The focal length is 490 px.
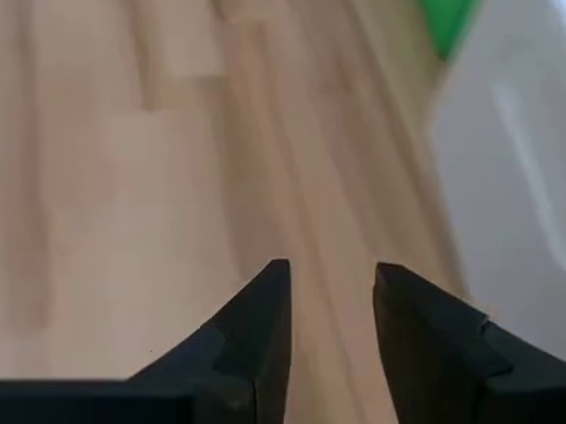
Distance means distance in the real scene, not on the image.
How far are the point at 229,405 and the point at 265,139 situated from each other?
0.306m

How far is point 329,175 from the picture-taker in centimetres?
33.8

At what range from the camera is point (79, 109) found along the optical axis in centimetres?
33.4

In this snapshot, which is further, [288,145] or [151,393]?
[288,145]

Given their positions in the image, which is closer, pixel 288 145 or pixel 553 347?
pixel 553 347

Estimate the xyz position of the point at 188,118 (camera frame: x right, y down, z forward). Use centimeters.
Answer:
(-6.6, -6.6, 34.2)

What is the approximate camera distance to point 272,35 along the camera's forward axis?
38.6 cm

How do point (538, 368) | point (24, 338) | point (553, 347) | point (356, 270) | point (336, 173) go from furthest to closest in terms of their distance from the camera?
point (336, 173) → point (356, 270) → point (24, 338) → point (553, 347) → point (538, 368)

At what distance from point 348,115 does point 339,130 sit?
0.016 m

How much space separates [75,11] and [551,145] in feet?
1.228

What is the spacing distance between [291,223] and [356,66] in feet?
0.489

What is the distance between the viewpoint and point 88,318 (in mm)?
277

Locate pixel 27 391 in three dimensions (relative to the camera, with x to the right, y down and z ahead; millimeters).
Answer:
(-19, 13, 36)

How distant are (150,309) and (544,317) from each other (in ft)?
0.731

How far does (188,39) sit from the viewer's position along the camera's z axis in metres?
0.373

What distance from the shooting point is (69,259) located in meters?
0.290

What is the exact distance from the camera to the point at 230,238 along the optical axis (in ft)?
1.013

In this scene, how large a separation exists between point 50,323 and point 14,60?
19.4cm

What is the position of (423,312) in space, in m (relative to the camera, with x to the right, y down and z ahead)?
(0.023, 0.016, 0.079)

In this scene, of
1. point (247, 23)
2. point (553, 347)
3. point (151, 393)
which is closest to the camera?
point (151, 393)

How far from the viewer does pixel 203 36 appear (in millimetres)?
375

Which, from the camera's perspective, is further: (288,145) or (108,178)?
(288,145)

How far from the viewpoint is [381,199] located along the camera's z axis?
33.5 centimetres
